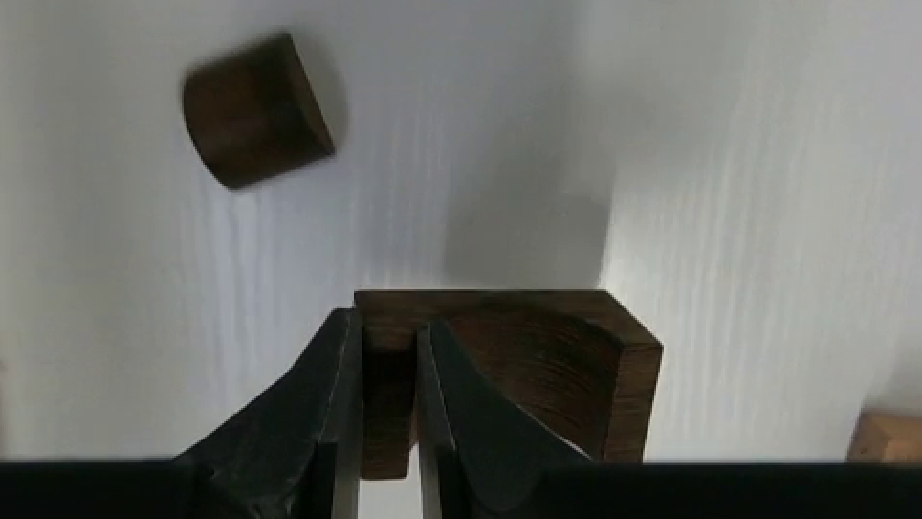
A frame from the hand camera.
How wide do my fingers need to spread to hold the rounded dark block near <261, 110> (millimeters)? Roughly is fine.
Best guess: 33 millimeters.
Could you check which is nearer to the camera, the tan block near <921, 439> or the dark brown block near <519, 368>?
The dark brown block, I think.
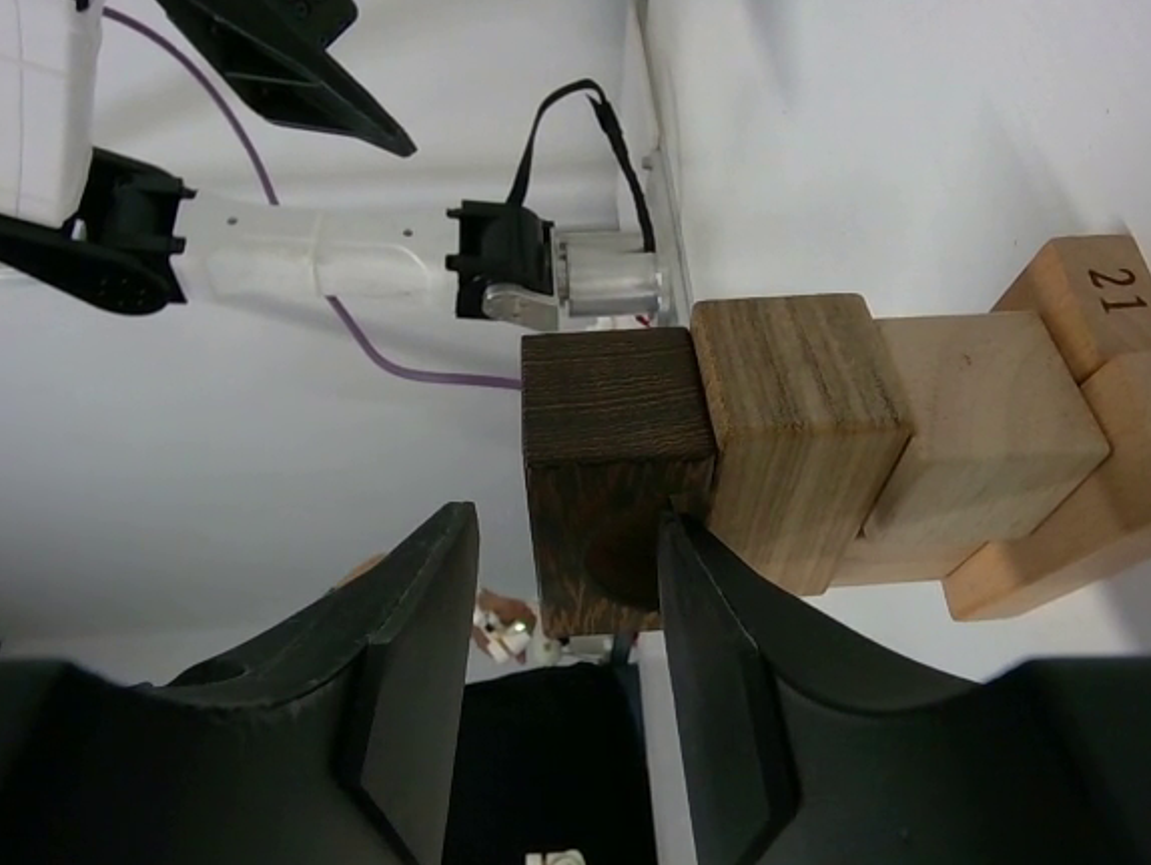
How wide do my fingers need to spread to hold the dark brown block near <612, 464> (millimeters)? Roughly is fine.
Best guess: 29 millimeters.
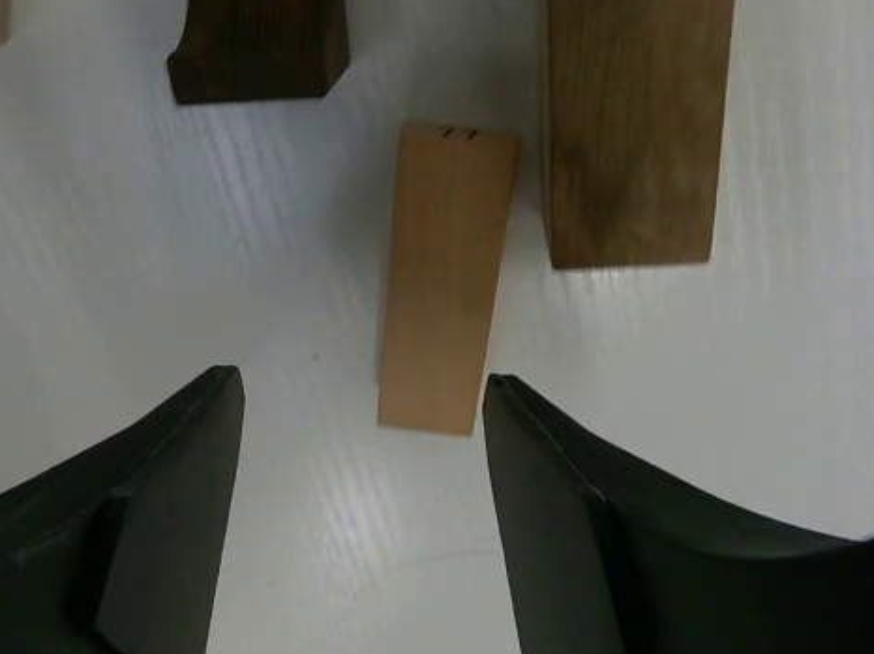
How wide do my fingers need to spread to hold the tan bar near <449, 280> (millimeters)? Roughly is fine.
Best guess: 25 millimeters.
